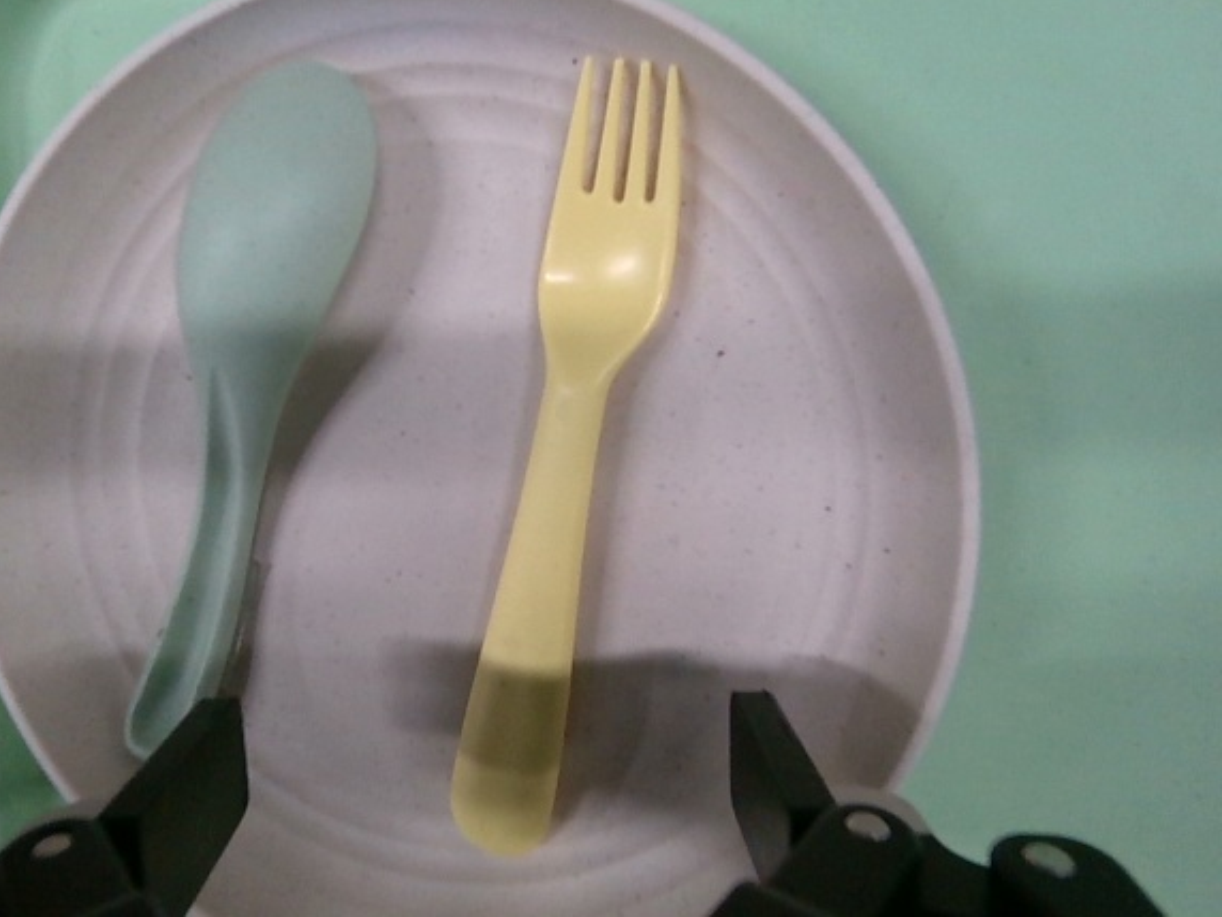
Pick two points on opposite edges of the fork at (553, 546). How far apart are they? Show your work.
Actual size ≈ 15.8 cm
Opposite edges: (495, 854), (647, 60)
Size in the image = √((647 - 495)² + (854 - 60)²) = 808 px
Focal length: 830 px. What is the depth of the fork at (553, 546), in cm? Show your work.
Distance = focal length · actual size / size in the image = 830 · 15.8 / 808 = 16.2 cm
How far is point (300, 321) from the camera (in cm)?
15.4
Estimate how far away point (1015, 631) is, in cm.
16.0
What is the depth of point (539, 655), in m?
0.164
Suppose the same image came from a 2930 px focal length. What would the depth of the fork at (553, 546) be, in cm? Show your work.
Distance = focal length · actual size / size in the image = 2930 · 15.8 / 808 = 57.3 cm
